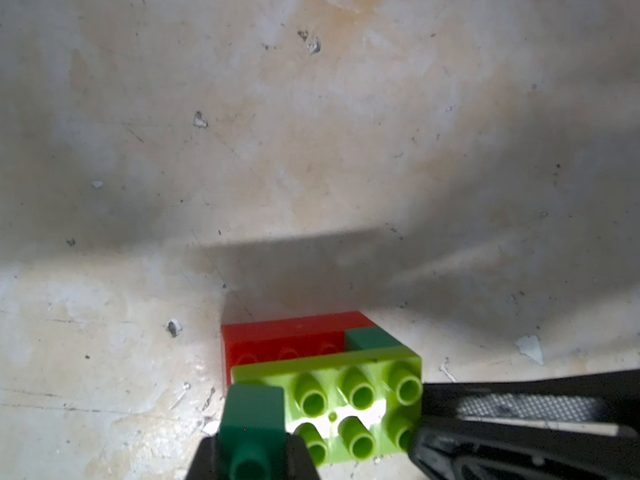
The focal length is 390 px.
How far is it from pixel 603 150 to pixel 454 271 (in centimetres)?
9.5

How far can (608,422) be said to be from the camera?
13.2 cm

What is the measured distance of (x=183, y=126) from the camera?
0.483 feet

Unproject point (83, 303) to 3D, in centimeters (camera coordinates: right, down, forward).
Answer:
(-9.5, 2.4, 14.2)

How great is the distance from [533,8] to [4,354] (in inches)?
10.51

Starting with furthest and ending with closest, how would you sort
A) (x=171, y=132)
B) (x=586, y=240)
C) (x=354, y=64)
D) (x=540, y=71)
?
(x=586, y=240)
(x=540, y=71)
(x=354, y=64)
(x=171, y=132)

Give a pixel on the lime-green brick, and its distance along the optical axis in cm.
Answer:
(333, 415), 12.7 cm

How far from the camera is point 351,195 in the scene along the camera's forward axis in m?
0.174

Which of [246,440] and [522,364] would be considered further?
[522,364]

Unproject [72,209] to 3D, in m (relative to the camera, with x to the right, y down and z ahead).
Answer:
(-0.097, -0.011, 0.137)

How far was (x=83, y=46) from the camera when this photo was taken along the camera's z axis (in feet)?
0.434

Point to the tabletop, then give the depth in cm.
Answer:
(261, 259), 16.4 cm

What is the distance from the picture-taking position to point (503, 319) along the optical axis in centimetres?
20.7

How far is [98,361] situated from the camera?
14.6 centimetres

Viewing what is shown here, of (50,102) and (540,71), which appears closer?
(50,102)

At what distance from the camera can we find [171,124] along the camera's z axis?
0.146m

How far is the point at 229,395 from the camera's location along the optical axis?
9.5 centimetres

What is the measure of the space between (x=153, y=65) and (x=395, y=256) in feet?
0.421

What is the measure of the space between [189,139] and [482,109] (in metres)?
0.133
